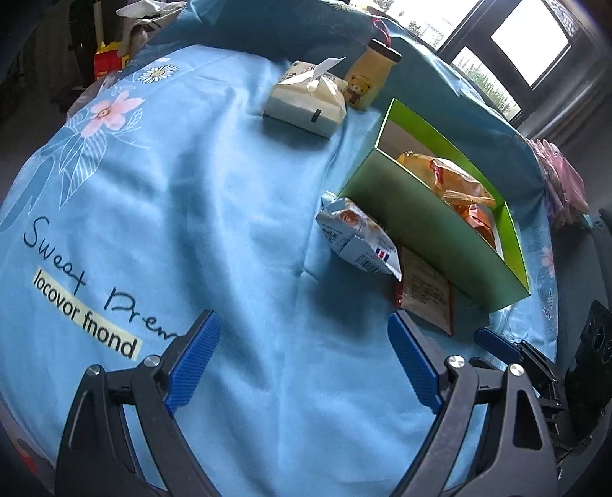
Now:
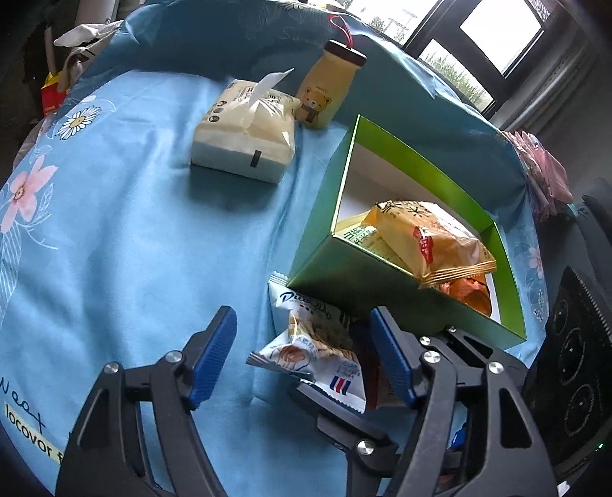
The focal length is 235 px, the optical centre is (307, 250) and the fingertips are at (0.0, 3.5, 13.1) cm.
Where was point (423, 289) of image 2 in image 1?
[437, 200]
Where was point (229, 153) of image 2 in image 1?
[296, 109]
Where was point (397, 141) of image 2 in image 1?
[426, 124]
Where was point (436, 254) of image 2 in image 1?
[446, 180]
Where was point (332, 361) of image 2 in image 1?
[376, 232]
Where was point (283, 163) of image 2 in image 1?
[335, 121]
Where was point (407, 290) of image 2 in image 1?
[426, 208]
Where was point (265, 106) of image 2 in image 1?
[324, 80]
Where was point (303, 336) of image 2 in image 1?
[355, 209]
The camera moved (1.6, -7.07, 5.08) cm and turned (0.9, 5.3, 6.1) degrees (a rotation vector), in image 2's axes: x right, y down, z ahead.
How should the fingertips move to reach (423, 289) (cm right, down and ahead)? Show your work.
Match in image 1: (437, 200)
Lens distortion: too large to triangulate
Depth ≈ 12.8 cm
Right of the camera ≈ 7.0 cm
Down from the camera ≈ 2.4 cm
From the fingertips = (right, down, depth) - fingertips = (7.0, 2.4, 12.8) - (0.0, 3.5, 13.1) = (7.0, -1.1, -0.3) cm
Between the fingers? no
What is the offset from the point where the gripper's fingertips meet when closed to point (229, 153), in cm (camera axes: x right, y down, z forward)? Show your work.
Match in image 1: (296, 109)
Lens distortion: too large to triangulate
Depth ≈ 18.0 cm
Right of the camera ≈ -6.7 cm
Down from the camera ≈ -8.2 cm
From the fingertips = (right, down, depth) - fingertips = (-6.7, -8.2, 18.0) - (0.0, 3.5, 13.1) = (-6.7, -11.7, 4.9) cm
Between the fingers? no
